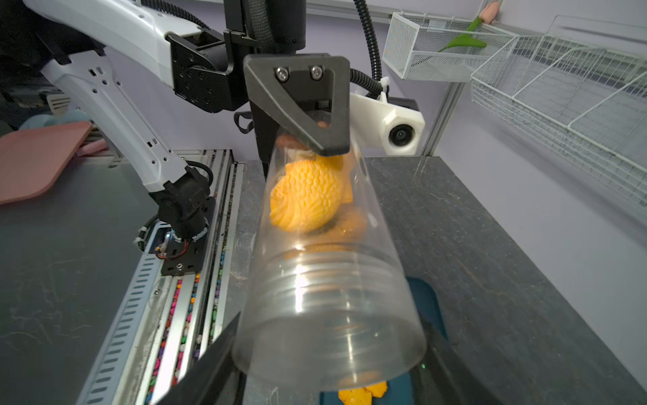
Prompt: In this image, which is closer: pixel <577, 269> or pixel <63, 185>? Answer in a sentence.
Response: Pixel <577, 269> is the nearer one.

Prompt: So which is further, pixel <208, 228> or pixel <412, 207>? Answer in a sentence.
Response: Pixel <412, 207> lies farther out.

Prompt: camera to pixel <393, 114> distance pls
[inches] No need to be exact. Answer in a sentence.
Response: It's about 7 inches away.

Prompt: Is the gap between the camera and pixel <154, 145> smaller than 30 inches? Reply YES or NO.
Response: YES

Prompt: Given 7.5 inches, is pixel <543, 343> nearer the camera than that? Reply YES or NO.
Response: NO

Prompt: How far are pixel <208, 228> and pixel <412, 207> from each other? [inches] No need to be exact. Answer in a sentence.
Response: That's roughly 21 inches.

